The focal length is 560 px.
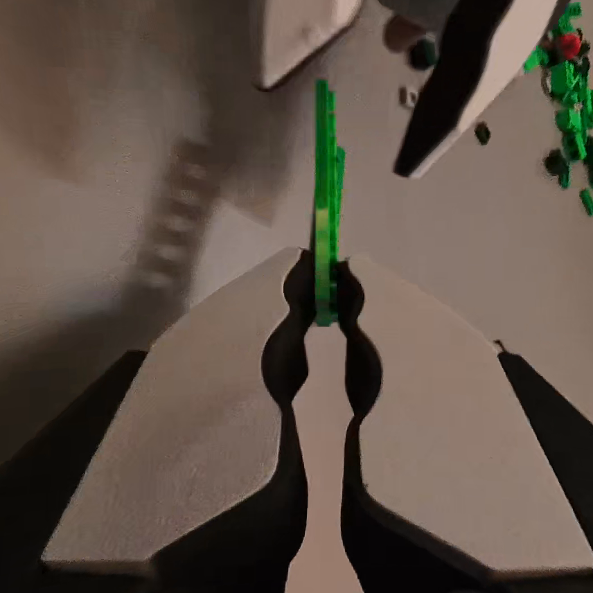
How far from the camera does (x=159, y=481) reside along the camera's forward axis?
0.07 meters

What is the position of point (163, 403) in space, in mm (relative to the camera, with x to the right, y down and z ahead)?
(-20, 16, 85)

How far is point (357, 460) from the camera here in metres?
0.07

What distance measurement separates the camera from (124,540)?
0.217 feet

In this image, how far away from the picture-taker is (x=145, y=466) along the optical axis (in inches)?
2.96

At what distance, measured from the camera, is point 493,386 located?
0.09 metres

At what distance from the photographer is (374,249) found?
20.9 cm

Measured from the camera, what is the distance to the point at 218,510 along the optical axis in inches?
2.70

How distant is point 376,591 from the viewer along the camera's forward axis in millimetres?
75

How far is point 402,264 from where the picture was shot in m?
0.22

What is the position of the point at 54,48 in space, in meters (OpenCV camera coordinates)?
(-0.058, -0.060, 0.140)

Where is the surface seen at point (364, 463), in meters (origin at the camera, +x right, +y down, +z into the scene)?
(0.010, 0.023, 0.074)
